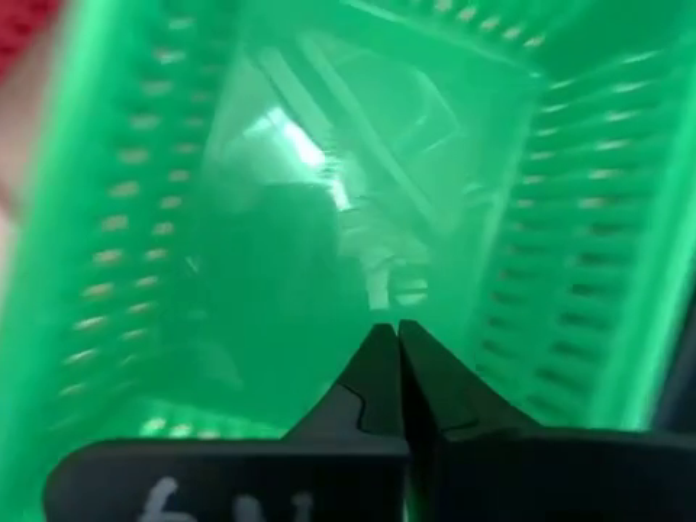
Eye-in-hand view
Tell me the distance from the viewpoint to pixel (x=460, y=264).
19.2 cm.
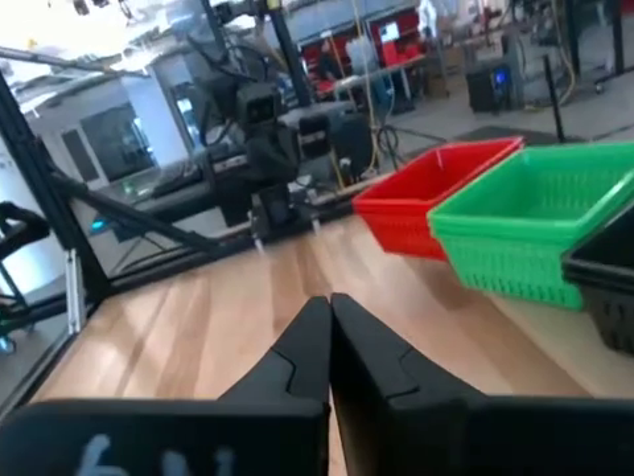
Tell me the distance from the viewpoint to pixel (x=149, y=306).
63.7 cm.
